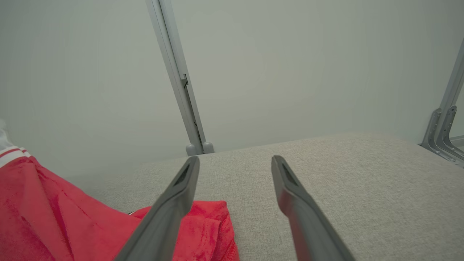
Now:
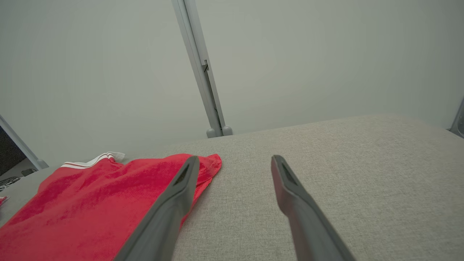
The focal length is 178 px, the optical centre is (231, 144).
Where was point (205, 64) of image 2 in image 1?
[184, 79]
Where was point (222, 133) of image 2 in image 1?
[202, 149]
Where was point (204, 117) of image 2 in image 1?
[183, 132]
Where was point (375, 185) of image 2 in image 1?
[363, 213]
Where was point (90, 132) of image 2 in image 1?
[55, 148]
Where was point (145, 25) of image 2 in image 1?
[120, 36]
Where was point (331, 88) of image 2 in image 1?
[310, 105]
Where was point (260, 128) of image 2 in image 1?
[241, 144]
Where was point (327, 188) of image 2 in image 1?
hidden
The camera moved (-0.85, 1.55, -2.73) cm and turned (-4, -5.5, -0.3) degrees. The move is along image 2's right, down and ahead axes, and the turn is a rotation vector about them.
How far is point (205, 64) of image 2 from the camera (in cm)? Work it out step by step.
In image 1: (184, 79)
Lens distortion: small
Corrected for the turn = (184, 79) rotated by (4, 5.5, 0.3) degrees = (201, 66)
Disparity in x = 201 - 205 = -4 px, too small to triangulate
Depth ~ 63.8 cm
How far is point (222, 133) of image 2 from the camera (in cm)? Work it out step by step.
In image 1: (202, 149)
Lens distortion: small
Corrected for the turn = (202, 149) rotated by (4, 5.5, 0.3) degrees = (219, 136)
Disparity in x = 219 - 222 = -3 px, too small to triangulate
Depth ~ 77.4 cm
